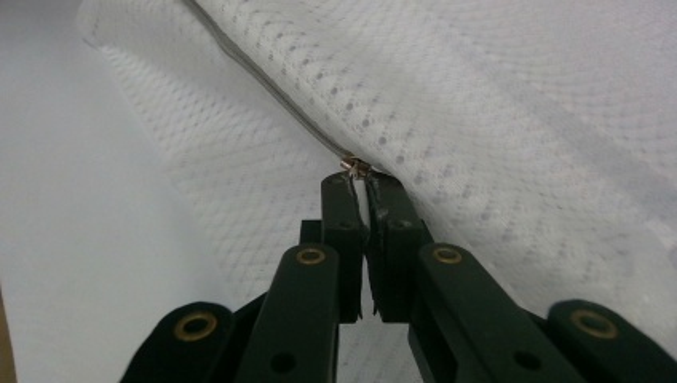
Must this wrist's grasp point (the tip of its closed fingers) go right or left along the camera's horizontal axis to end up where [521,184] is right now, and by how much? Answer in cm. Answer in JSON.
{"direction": "right", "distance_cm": 4.8}

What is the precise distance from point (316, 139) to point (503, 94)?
0.079m

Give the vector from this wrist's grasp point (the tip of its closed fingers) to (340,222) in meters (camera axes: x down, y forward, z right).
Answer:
(0.001, -0.034, -0.008)

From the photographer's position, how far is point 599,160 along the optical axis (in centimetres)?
12.5

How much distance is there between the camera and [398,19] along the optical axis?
0.538ft

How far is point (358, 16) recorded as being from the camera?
17.1 cm

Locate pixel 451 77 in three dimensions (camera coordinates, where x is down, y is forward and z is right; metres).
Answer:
(-0.049, 0.149, 0.049)

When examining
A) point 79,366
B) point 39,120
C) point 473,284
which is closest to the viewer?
point 473,284

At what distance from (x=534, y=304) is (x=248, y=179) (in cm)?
11.4

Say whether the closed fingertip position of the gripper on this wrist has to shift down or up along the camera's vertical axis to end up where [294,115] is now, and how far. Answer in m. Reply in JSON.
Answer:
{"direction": "up", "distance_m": 0.035}

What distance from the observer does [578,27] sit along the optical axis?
0.473 ft

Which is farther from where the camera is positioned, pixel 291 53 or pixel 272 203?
pixel 272 203

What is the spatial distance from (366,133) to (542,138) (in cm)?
7.8

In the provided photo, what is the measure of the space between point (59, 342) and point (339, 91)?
0.520 feet

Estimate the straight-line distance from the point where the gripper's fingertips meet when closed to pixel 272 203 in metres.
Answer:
0.047

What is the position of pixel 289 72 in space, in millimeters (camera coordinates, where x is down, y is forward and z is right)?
(-37, 110, -15)

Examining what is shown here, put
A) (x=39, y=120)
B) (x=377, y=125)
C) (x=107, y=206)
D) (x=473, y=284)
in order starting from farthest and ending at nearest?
(x=39, y=120), (x=107, y=206), (x=377, y=125), (x=473, y=284)

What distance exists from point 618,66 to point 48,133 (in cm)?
28.1

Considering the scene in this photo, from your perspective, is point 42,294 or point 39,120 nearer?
point 42,294

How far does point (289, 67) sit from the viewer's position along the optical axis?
0.358 feet

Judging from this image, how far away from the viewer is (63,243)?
166 mm

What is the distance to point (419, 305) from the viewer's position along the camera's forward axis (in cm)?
7.4

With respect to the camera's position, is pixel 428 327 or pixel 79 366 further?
pixel 79 366

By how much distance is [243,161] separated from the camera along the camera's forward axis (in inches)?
6.04

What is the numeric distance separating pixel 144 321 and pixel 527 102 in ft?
0.588

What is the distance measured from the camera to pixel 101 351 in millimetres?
141

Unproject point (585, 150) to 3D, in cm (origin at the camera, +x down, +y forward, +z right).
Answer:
(-1.5, 12.7, 9.1)
